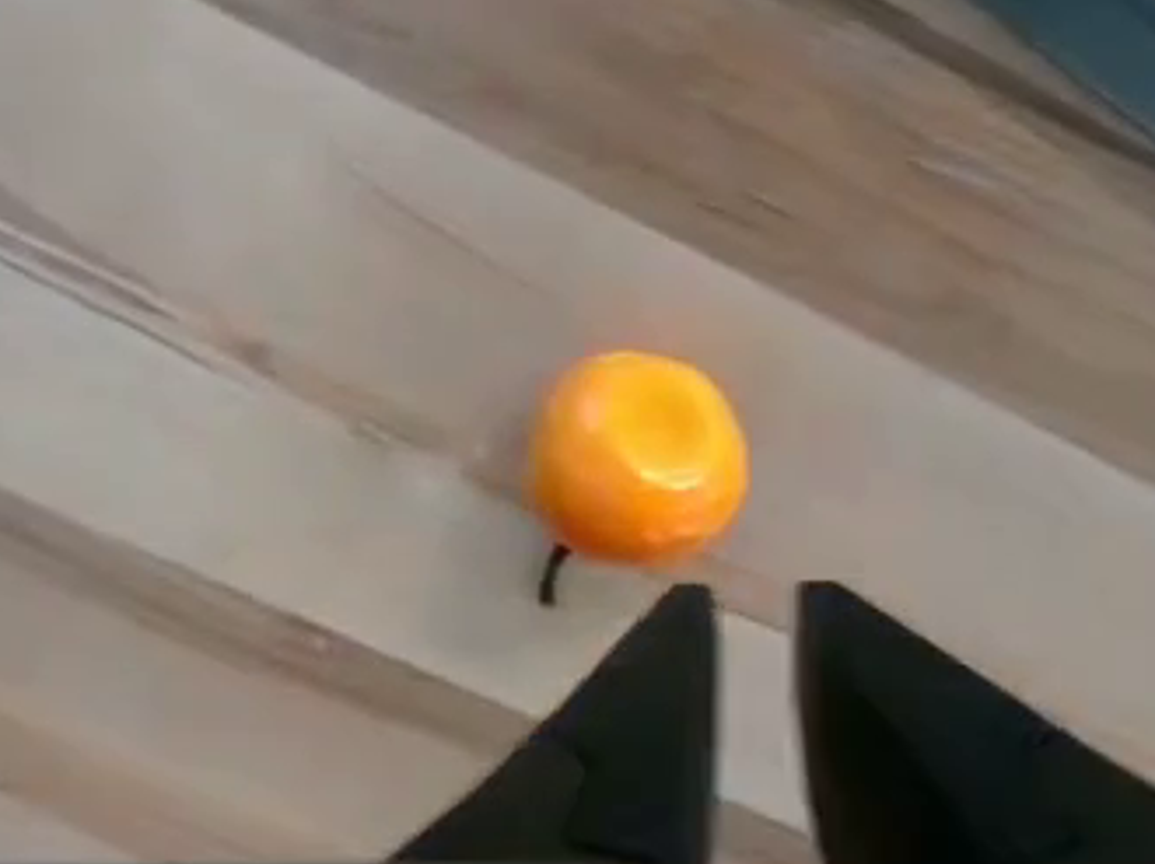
Input: If the wrist camera were rolled a half turn about its viewing axis before the shot, which side of the black-handled knife seen at [1100, 8] would the tiny orange fruit seen at [642, 456] appear on, right or left?
Output: right
Input: Sweeping across the picture rightward, which of the tiny orange fruit seen at [642, 456] or the black-handled knife seen at [1100, 8] gets touched last?
Output: the black-handled knife
